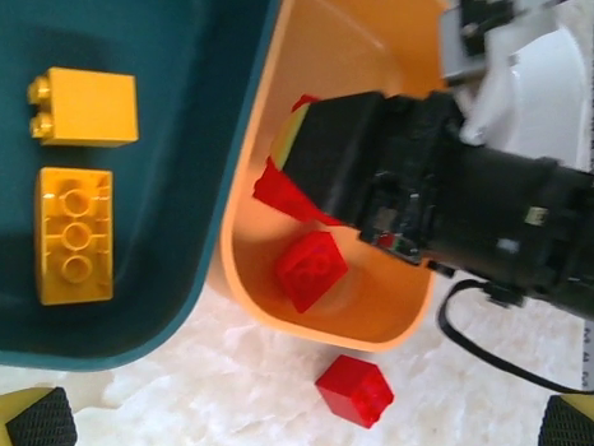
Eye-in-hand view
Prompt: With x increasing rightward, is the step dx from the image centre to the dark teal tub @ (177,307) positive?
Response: No

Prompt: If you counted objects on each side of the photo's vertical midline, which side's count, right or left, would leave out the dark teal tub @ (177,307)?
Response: Right

